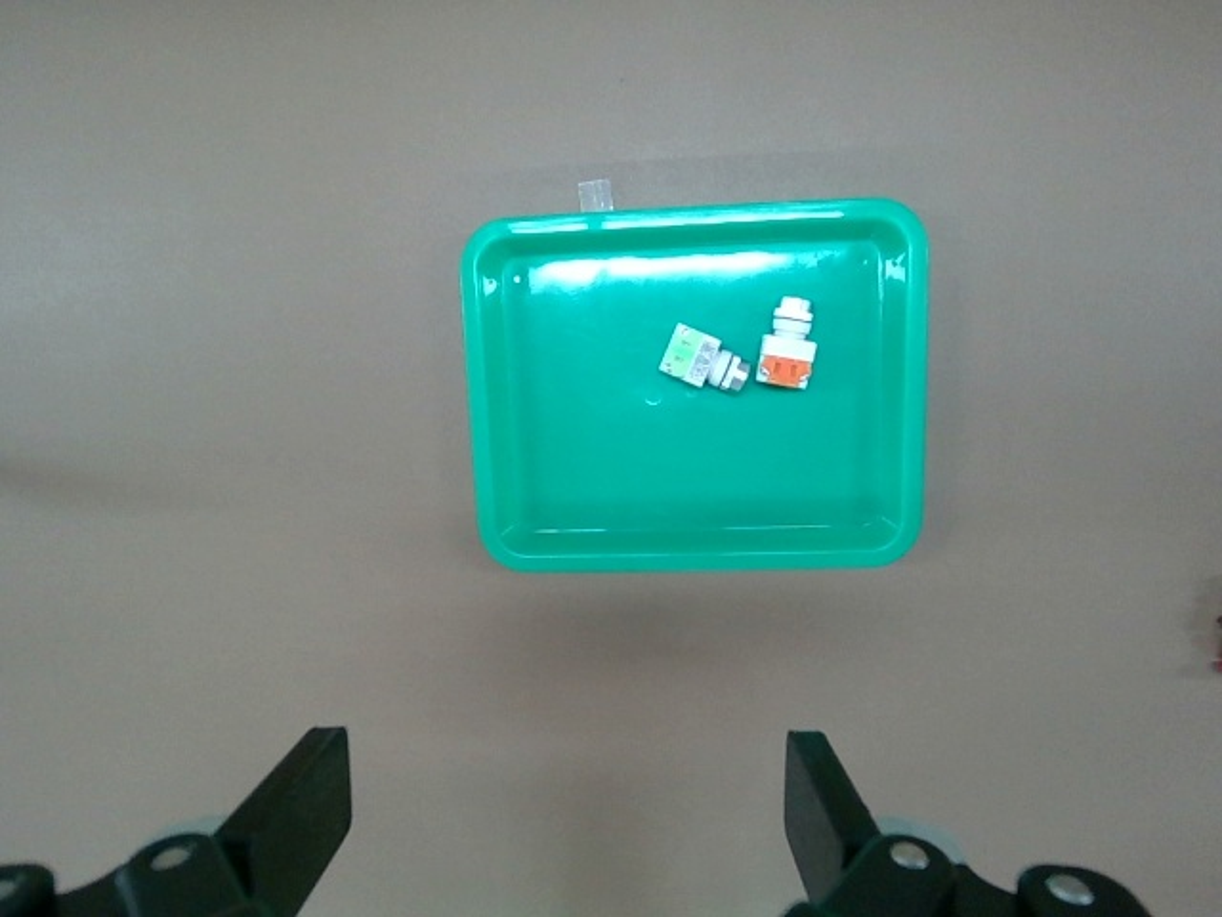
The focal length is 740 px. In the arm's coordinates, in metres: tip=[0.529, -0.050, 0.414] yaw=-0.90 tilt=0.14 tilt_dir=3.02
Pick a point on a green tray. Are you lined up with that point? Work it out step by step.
Green tray: at (613, 467)
Spot straight below the gripper: (657, 446)
Gap right in the picture ≈ -0.034 m
Gap up in the picture ≈ -0.015 m
Picture right, in the arm's axes = (cos(yaw), sin(yaw)) = (cos(-0.90), sin(-0.90)) = (0.622, -0.783)
Picture up, in the arm's axes = (-sin(yaw), cos(yaw)) = (0.783, 0.622)
Move = gap right · picture right + gap up · picture up = -0.034 · (0.622, -0.783) + (-0.015) · (0.783, 0.622) = (-0.033, 0.017) m
New position = tip + move = (0.529, -0.050) + (-0.033, 0.017) = (0.496, -0.033) m
Distance to move = √((-0.033)² + 0.017²) = 0.037 m
Lined up (within 0.02 m)? 0.037 ≥ 0.02, so no
